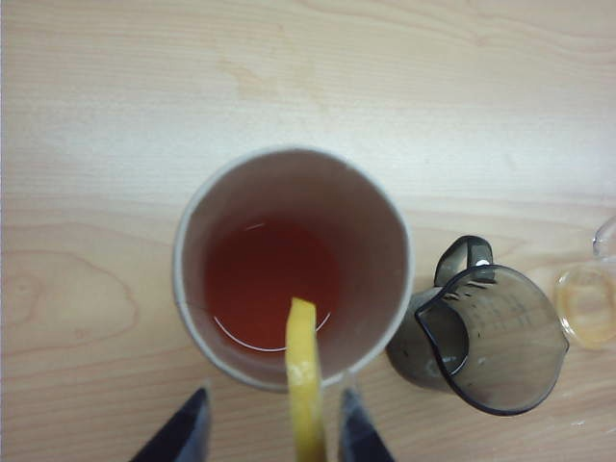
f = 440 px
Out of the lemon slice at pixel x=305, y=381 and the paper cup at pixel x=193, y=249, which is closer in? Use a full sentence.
Depth-wise, of the lemon slice at pixel x=305, y=381 and the paper cup at pixel x=193, y=249, the nearer is the lemon slice.

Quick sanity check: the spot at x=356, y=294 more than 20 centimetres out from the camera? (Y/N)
N

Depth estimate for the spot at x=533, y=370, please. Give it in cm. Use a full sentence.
Relative to the camera, the spot at x=533, y=370 sits at a depth of 18 centimetres.

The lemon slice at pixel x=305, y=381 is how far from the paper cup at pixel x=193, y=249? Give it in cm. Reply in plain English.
Straight-line distance, the paper cup at pixel x=193, y=249 to the lemon slice at pixel x=305, y=381: 7 centimetres.

